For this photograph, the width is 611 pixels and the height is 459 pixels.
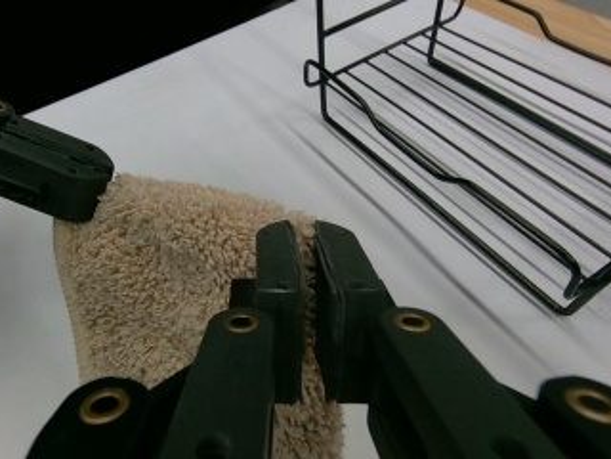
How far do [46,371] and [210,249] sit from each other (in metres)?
0.15

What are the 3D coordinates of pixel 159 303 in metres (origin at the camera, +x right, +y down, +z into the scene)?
(-0.047, 0.024, 0.130)

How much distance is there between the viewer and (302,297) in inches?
3.07

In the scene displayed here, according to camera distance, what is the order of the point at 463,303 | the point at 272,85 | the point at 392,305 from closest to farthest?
the point at 392,305, the point at 463,303, the point at 272,85

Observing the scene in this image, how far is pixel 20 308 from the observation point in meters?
0.23

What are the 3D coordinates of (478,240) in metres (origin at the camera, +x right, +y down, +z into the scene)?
(0.095, 0.006, 0.241)

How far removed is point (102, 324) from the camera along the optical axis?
0.13 m

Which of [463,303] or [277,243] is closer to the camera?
[277,243]

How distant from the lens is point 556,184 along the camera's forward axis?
10.43 inches

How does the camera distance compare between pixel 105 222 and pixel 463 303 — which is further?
pixel 463 303

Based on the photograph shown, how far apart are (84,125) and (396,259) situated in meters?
0.27

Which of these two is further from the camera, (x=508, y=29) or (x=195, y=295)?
(x=508, y=29)

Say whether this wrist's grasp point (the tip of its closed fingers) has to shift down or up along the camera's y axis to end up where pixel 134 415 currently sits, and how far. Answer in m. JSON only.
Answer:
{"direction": "down", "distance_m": 0.018}

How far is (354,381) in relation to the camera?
0.08 metres

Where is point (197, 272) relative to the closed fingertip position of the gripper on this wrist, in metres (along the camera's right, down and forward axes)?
(-0.032, 0.007, 0.014)

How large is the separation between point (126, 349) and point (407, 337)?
9.7cm

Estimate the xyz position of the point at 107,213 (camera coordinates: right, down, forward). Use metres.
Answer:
(-0.071, -0.006, 0.143)

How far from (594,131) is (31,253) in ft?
1.24

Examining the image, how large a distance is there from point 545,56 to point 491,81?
0.05m

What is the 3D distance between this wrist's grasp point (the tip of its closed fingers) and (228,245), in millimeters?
25

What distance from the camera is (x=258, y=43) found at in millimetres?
385

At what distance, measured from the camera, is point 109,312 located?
0.13 metres

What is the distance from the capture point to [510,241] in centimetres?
24.3

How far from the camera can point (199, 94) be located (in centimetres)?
34.3

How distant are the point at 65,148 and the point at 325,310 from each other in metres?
0.12

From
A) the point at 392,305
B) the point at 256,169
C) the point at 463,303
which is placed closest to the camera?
the point at 392,305

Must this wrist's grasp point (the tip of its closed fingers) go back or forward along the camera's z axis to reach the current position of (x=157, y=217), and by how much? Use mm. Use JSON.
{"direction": "forward", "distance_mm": 26}
